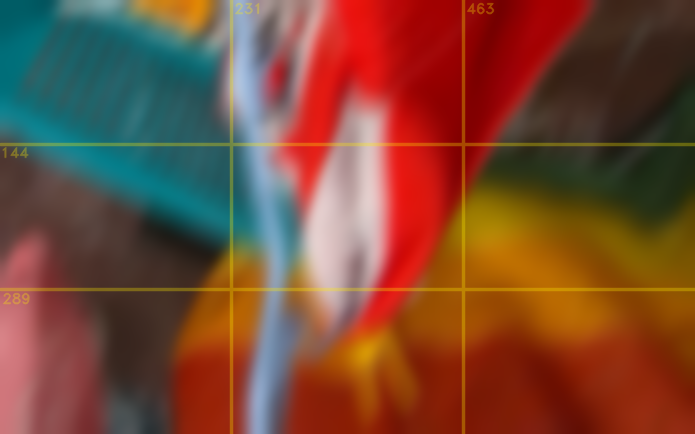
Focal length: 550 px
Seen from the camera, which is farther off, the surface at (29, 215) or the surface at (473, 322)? surface at (29, 215)
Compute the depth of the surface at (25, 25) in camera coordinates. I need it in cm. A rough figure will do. 29
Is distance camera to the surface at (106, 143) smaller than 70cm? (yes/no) yes
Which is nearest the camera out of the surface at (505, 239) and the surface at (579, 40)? surface at (505, 239)
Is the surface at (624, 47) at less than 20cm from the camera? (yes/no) no
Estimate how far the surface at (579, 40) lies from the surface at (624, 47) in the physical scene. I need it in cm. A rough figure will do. 3
